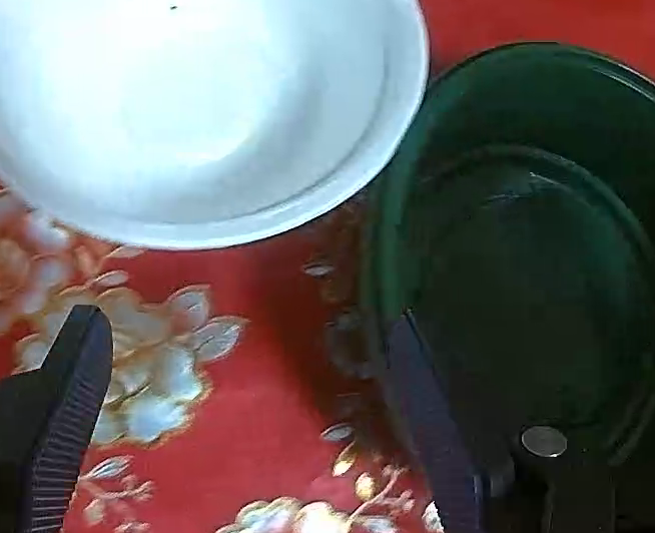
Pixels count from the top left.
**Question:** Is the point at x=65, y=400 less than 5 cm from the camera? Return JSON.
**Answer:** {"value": false}

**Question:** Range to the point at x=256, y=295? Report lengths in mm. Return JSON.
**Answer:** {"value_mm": 213}

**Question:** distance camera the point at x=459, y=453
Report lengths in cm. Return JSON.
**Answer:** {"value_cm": 8.5}

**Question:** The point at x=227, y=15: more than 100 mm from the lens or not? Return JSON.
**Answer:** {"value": true}

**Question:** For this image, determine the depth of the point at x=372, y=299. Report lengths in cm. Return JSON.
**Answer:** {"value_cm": 16.3}

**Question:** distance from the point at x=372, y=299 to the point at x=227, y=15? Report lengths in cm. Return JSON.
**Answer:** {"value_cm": 13.6}

